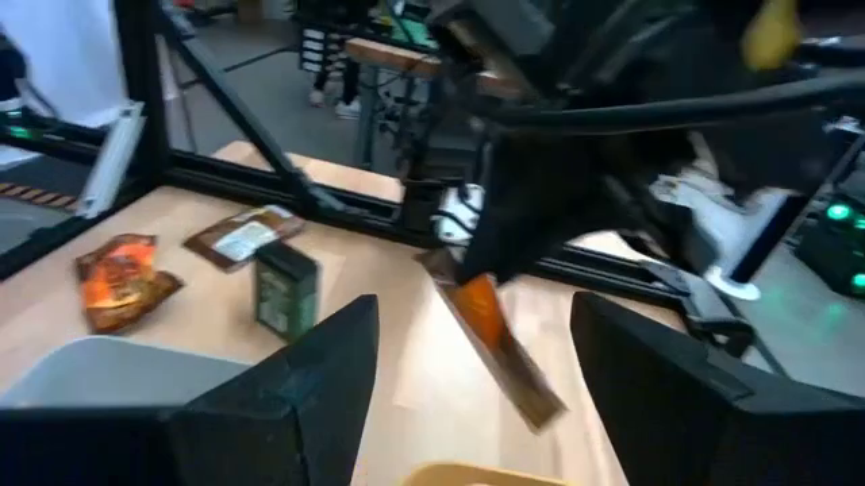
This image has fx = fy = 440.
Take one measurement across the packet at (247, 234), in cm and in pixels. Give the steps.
Real size ≈ 12.1 cm
Edge pixels: (205, 257), (290, 212)
Size in the image = √((290 - 205)² + (257 - 212)²) = 96 px
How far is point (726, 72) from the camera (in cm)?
15.7
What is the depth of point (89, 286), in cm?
40.2
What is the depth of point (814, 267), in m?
3.158
